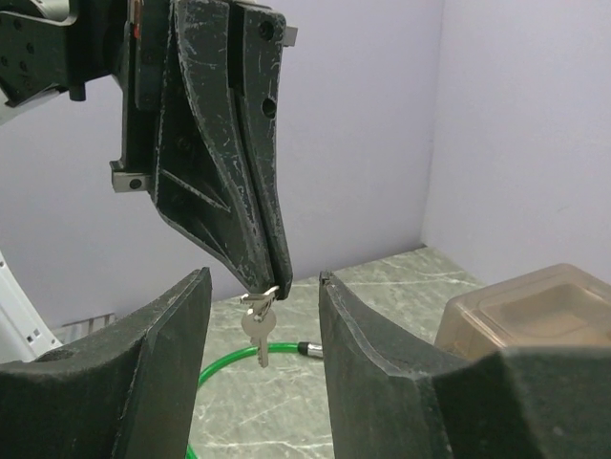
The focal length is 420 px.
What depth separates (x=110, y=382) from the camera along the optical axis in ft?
0.194

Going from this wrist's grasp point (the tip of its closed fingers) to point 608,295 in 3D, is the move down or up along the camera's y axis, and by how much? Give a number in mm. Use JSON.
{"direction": "down", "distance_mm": 55}

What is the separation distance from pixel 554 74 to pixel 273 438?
661 mm

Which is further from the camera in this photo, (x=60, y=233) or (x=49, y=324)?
(x=49, y=324)

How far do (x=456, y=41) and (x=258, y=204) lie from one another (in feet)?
2.514

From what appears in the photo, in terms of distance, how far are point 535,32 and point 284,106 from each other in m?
0.408

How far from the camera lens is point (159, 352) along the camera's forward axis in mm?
83

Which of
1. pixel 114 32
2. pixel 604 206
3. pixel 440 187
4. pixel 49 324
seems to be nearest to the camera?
pixel 114 32

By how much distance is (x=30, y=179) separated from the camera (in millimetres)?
640

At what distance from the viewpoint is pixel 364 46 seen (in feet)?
2.501

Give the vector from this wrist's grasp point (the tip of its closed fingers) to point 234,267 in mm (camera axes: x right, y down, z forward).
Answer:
(-16, -2, 31)

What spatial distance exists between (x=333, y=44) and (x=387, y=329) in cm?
73.7

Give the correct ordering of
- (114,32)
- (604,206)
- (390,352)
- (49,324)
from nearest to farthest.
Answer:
(390,352) < (114,32) < (604,206) < (49,324)

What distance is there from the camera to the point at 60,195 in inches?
26.32

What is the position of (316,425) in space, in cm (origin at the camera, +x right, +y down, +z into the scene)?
(1.5, 27.3, 58.1)

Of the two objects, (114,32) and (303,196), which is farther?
(303,196)

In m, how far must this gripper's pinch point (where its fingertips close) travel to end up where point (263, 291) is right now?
0.019

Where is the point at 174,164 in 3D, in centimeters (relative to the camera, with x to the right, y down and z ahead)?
(-6.2, -3.0, 19.1)

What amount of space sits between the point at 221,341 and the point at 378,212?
0.447 m

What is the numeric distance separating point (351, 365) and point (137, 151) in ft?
0.539

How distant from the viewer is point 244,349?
70.8 cm

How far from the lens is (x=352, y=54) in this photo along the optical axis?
2.499 ft

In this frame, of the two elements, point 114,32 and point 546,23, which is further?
point 546,23

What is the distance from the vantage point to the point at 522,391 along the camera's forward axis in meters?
0.033

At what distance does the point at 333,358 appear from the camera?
9.9 cm

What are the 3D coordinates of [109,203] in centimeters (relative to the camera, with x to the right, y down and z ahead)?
(-34.6, -4.6, 70.6)

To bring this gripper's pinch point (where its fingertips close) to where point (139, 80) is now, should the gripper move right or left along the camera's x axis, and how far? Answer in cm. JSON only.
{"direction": "left", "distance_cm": 5.6}
